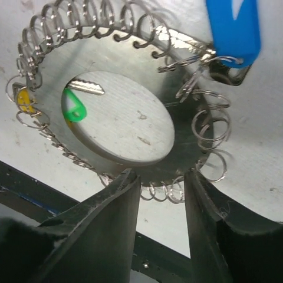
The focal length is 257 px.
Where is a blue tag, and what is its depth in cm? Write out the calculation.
Position in the image: (234, 27)
Opposite edges: (212, 35), (259, 31)
Size in pixels = √((259 − 212)² + (35 − 31)²) = 47 px
Real size ≈ 2.1 cm
Distance from the camera = focal length × real size / size in pixels = 257 × 2.1 / 47 = 11.5 cm
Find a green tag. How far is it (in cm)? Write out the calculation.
Position in the image: (74, 109)
Opposite edges: (62, 97), (81, 120)
Size in pixels = √((81 − 62)² + (120 − 97)²) = 30 px
Real size ≈ 2.3 cm
Distance from the camera = focal length × real size / size in pixels = 257 × 2.3 / 30 = 19.7 cm
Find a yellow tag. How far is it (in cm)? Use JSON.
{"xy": [23, 98], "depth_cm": 20.3}
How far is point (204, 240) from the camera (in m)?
0.087
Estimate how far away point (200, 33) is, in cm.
12.9
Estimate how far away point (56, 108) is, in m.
0.193
